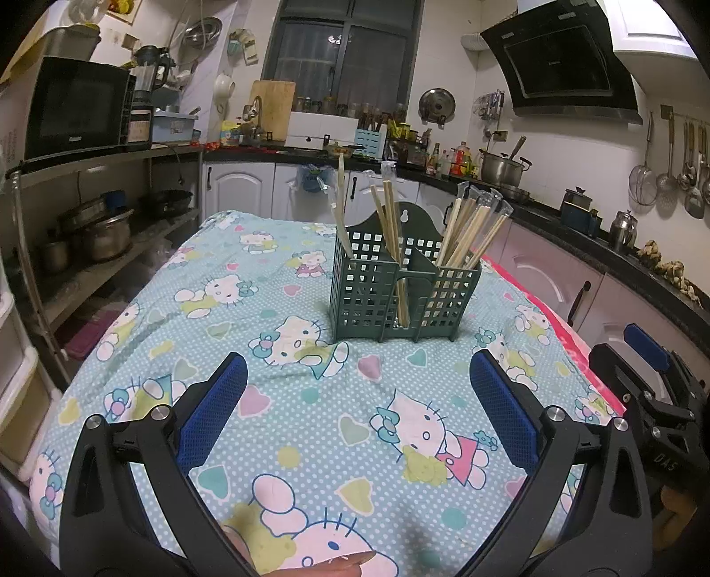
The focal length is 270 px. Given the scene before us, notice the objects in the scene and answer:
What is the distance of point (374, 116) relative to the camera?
1.761 meters

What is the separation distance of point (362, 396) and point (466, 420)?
0.356 ft

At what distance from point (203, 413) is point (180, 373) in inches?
8.08

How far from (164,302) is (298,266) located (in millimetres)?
246

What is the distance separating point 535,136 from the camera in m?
1.162

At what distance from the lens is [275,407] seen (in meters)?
0.220

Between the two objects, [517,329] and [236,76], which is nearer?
[517,329]

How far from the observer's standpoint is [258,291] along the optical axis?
0.391 meters

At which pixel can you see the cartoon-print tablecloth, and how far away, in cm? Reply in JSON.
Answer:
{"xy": [275, 399], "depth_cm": 22.8}

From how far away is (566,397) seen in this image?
259 mm

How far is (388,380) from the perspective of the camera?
275 millimetres

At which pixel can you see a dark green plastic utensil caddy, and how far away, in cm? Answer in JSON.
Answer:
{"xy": [401, 291], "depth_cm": 32.0}

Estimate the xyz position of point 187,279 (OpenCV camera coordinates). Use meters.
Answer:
(-0.271, -0.005, 0.384)

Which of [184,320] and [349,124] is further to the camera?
[349,124]

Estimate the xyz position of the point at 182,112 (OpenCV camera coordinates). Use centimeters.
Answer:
(-110.8, -109.2, 123.8)

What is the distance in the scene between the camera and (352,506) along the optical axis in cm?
14.7

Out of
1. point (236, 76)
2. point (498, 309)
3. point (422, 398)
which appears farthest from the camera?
point (236, 76)

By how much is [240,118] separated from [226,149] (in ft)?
1.693

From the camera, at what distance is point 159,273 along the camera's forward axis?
0.386 metres
